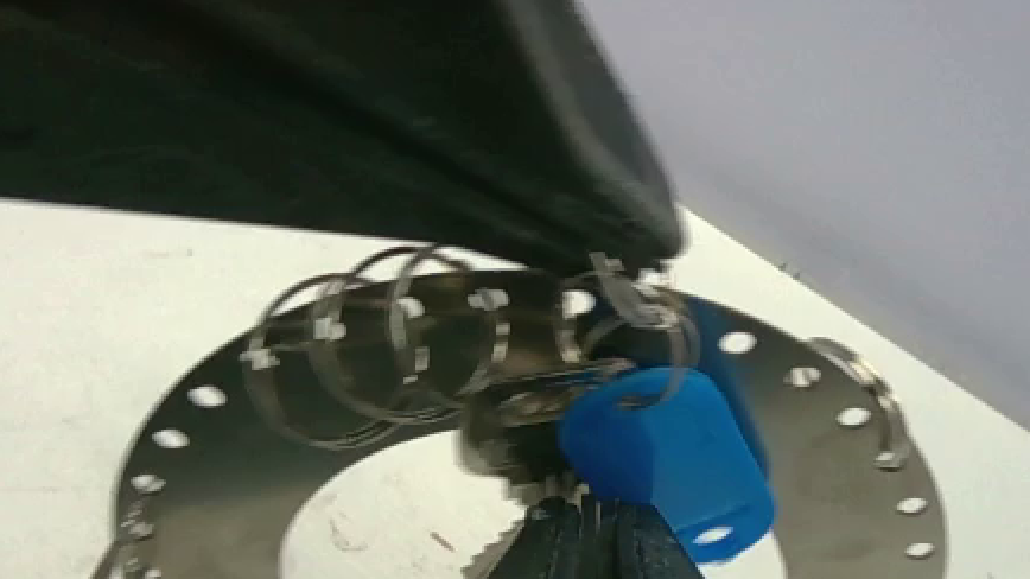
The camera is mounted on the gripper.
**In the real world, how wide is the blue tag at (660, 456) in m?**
0.018

